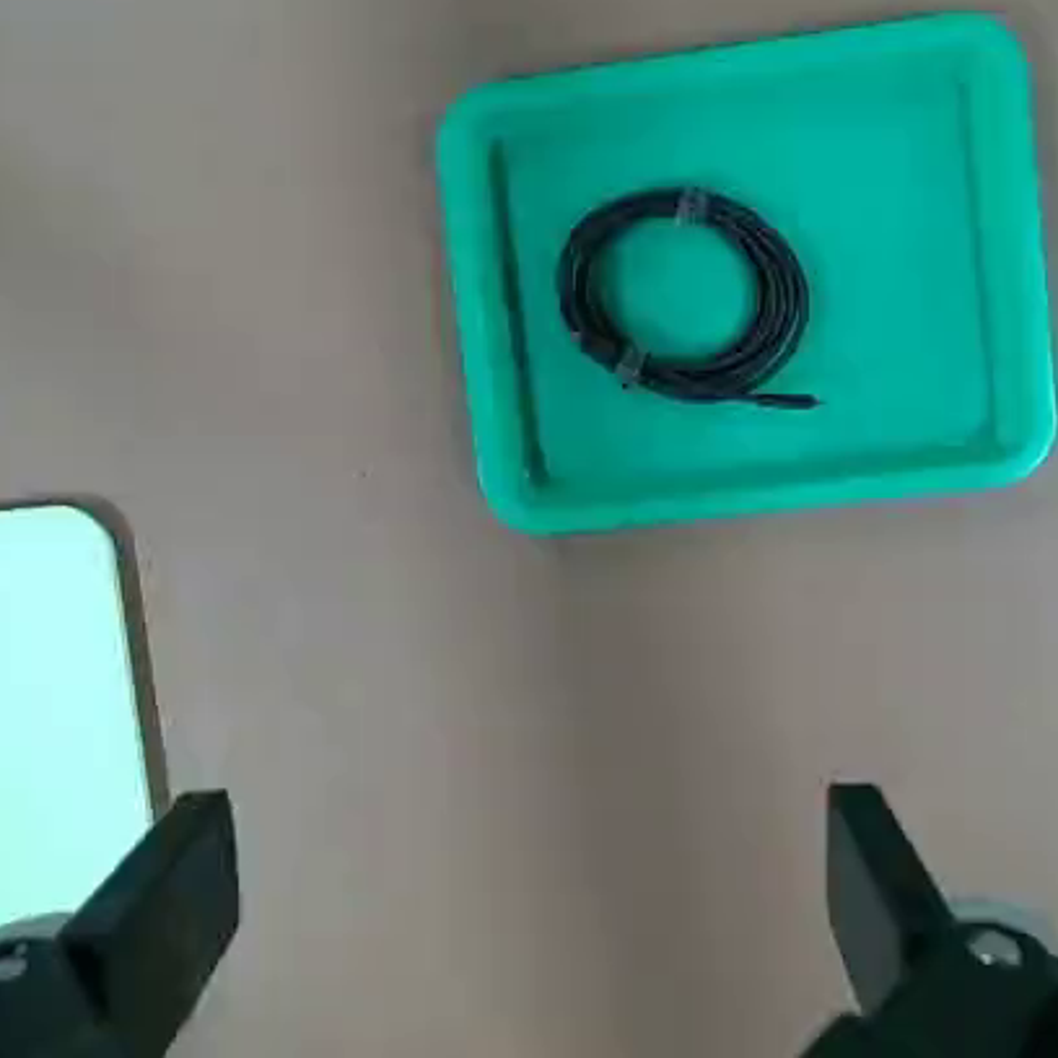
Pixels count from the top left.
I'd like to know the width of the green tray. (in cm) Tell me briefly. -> Around 34.2 cm, I'd say.
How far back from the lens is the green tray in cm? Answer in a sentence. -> The green tray sits about 58.5 cm away.
